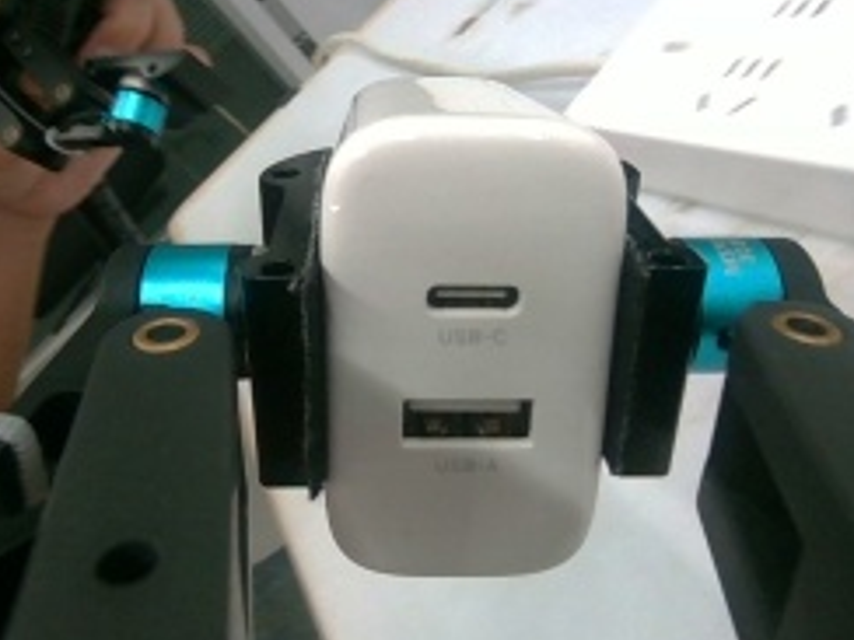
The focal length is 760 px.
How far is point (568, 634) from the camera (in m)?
0.176
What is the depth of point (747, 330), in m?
0.077
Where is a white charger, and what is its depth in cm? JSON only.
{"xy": [477, 190], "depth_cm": 8.4}
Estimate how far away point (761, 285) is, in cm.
9.0
